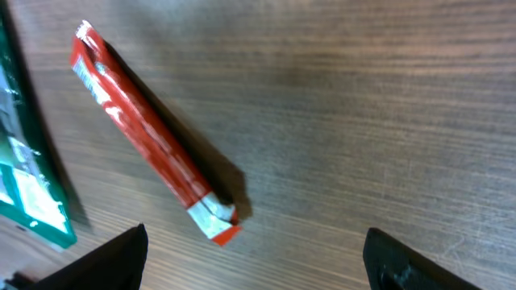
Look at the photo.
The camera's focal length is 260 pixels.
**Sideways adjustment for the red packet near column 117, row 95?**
8.0 centimeters to the left.

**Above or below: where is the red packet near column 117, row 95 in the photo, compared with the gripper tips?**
Above.

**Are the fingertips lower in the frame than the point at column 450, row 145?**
Yes.

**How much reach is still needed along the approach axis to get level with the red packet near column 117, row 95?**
Approximately 7.5 centimeters.

